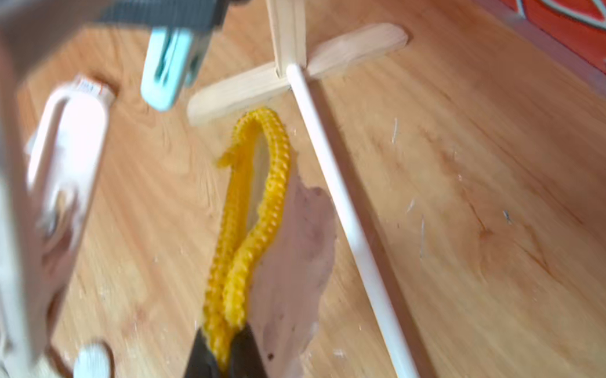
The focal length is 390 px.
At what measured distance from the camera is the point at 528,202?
13.59 inches

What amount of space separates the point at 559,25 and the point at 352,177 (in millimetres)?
237

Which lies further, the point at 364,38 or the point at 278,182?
the point at 364,38

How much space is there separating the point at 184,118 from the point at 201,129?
24mm

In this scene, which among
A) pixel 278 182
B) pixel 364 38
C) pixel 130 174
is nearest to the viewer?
pixel 278 182

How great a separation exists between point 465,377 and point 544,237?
0.112 metres

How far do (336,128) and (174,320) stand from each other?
0.685 feet

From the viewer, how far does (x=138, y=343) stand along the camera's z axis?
0.316m

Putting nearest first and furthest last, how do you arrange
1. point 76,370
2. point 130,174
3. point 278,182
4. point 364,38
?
point 278,182 < point 76,370 < point 130,174 < point 364,38

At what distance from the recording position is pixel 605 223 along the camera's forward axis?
0.339m

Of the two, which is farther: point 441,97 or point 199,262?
point 441,97

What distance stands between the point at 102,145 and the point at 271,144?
0.047 metres

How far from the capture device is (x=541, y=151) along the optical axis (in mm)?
357

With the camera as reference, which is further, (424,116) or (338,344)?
(424,116)

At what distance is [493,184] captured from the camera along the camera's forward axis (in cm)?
35.0

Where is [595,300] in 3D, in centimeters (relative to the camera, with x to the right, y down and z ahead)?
(19.2, 6.5, 32.5)

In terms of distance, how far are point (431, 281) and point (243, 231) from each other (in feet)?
0.849

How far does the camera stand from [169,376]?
30.9cm

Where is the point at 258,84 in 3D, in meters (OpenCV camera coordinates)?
(-0.044, -0.097, 0.374)

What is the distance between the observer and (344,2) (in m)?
0.413

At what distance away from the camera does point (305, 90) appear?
1.178ft

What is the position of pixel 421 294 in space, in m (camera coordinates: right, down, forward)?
(0.083, 0.069, 0.327)

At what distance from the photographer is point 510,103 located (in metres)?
0.371
